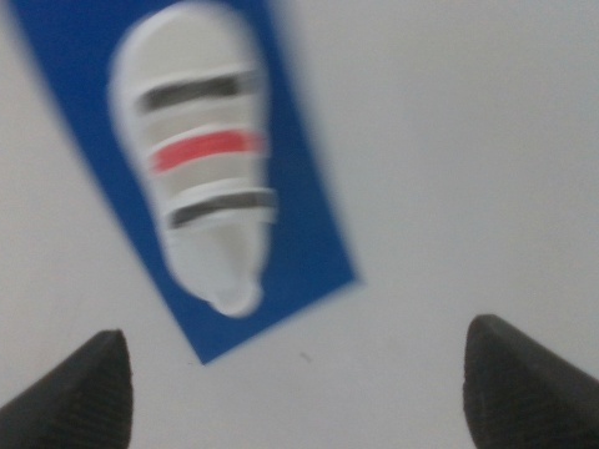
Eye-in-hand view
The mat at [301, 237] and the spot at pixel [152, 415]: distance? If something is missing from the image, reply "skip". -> 12.5 cm
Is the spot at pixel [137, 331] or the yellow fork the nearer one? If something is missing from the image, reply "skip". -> skip
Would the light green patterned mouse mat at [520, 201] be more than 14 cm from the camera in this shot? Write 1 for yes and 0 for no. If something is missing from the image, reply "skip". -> skip
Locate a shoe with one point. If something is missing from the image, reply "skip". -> [202, 176]
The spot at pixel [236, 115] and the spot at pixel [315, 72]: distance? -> 5.3 cm
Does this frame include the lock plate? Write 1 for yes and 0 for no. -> 0
